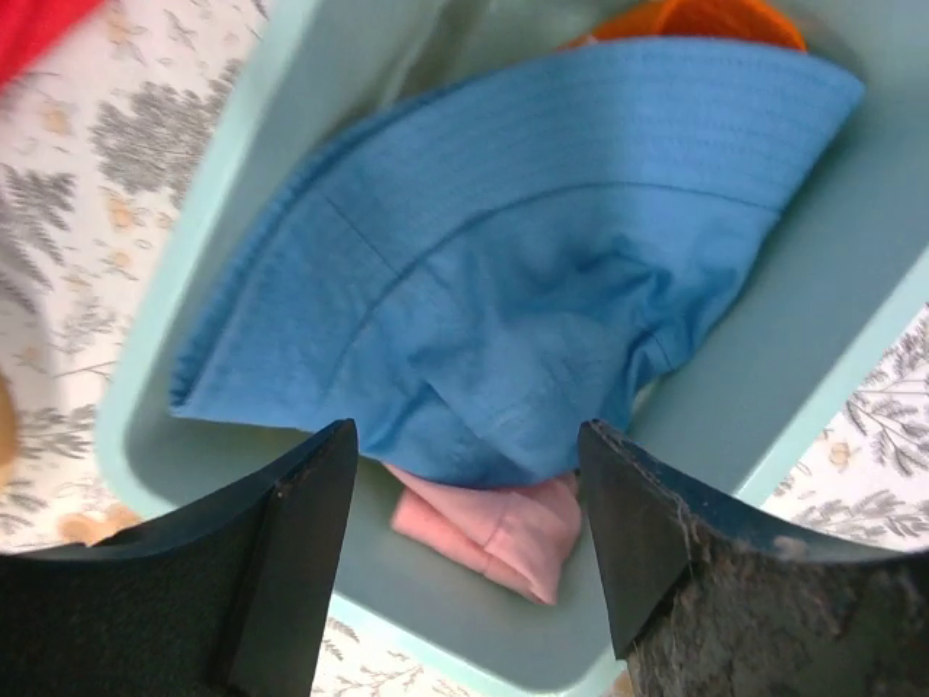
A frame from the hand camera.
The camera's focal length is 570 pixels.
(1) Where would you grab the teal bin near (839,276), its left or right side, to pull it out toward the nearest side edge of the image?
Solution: right
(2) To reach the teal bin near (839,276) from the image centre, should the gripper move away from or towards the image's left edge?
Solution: away from
